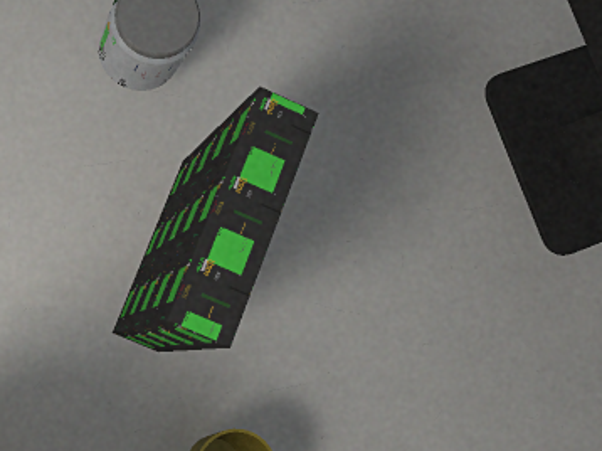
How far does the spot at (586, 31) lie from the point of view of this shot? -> It's 1.16 meters away.
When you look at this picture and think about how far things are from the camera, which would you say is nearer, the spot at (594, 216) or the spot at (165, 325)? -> The spot at (165, 325), I think.
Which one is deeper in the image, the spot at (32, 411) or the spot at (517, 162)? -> The spot at (517, 162) is further away.
